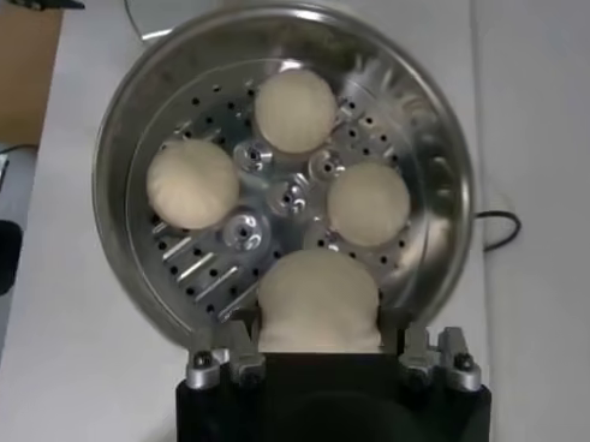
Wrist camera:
What is the distance between the camera and point (558, 23) in cm? Round it. Say it as you would aloud. Sixty-five centimetres
Check which of the tray @ (213, 270) and point (117, 54) is farther from the camera. Point (117, 54)
What's the length of the vector from point (558, 23) to the tray @ (213, 270) in cm? Round it. Say it as you would aloud. Seventy centimetres
How far is point (522, 324) from me, looking through this camera in cm? Round it. Say it as you would aloud. Fifty-three centimetres
Compute the depth of point (83, 117) in camera coordinates. Use cm. Round it. Say it as you would aloud. Forty-nine centimetres
How far is point (335, 119) from me, looking through this camera in cm? Round it. Say it as you would aloud. Thirty-six centimetres
